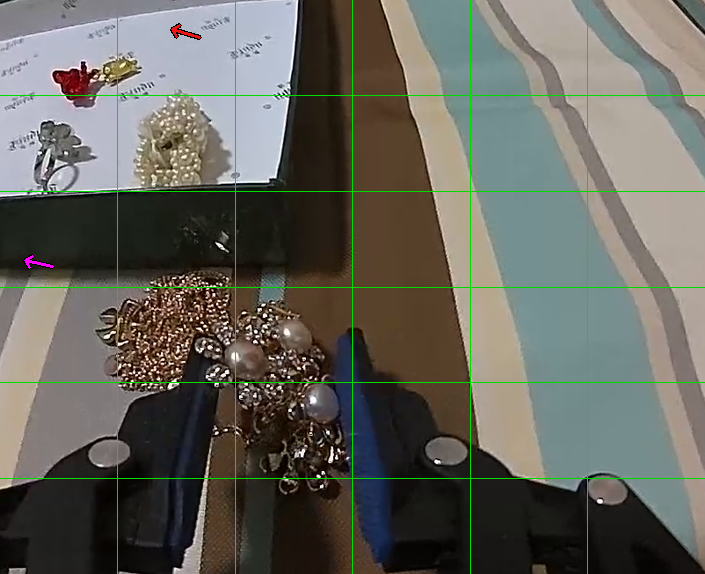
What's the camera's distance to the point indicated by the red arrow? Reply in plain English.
The camera is separated from the point indicated by the red arrow by 27.0 cm.
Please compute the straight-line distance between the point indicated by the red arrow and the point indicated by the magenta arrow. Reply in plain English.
As the crow flies, the point indicated by the red arrow to the point indicated by the magenta arrow is 17.7 cm.
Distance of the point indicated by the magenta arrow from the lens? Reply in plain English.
The picture puts the point indicated by the magenta arrow at a depth of 16.2 cm.
